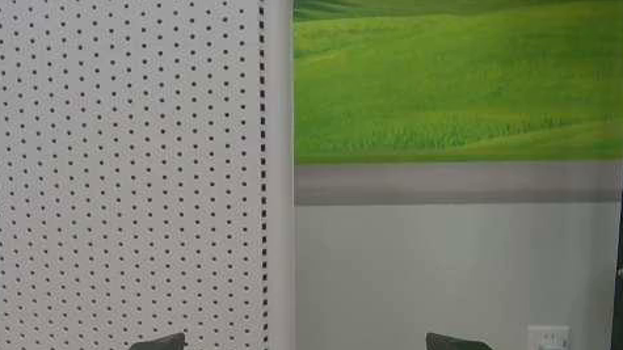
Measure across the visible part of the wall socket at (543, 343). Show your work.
Real size ≈ 8.3 cm
Edge pixels: (528, 343), (570, 345)
Size in the image = √((570 - 528)² + (345 - 343)²) = 42 px
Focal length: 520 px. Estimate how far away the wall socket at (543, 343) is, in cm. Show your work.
Depth = focal length × real size / size in the image = 520 × 8.3 / 42 = 102.8 cm
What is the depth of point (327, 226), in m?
1.074
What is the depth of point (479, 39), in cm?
100.1
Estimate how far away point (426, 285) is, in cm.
107.9
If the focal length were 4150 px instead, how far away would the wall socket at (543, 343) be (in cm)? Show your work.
Depth = focal length × real size / size in the image = 4150 × 8.3 / 42 = 820.1 cm
